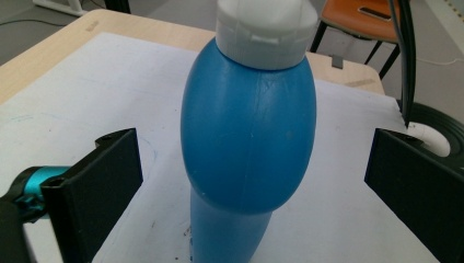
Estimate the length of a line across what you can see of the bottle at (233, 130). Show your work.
Real size ≈ 4.8 cm
Endpoints: (180, 130), (314, 132)
Apparent size = √((314 - 180)² + (132 - 130)²) = 134 px
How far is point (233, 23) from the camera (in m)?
0.07
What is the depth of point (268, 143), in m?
0.08
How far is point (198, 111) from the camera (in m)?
0.08
